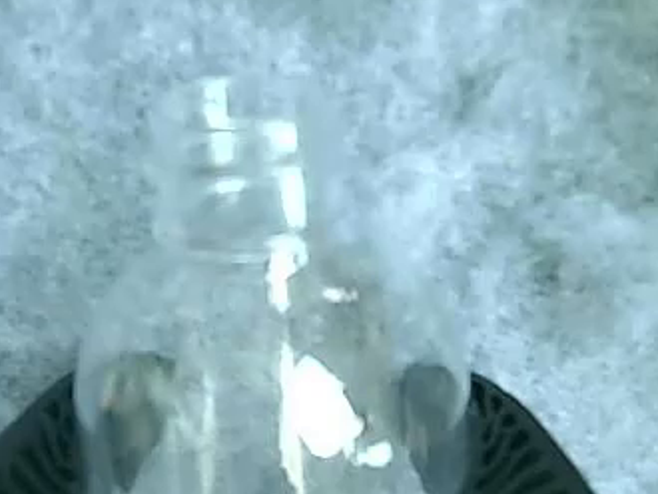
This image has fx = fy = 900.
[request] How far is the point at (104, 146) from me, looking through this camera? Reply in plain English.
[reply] Somewhere near 105 mm.
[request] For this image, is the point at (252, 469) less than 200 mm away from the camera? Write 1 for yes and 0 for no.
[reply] 1
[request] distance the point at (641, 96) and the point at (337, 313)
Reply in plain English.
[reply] About 42 mm apart.
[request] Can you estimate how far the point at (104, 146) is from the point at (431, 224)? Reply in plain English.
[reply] roughly 40 mm
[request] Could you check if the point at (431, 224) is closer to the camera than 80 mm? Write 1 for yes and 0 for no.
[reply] 0
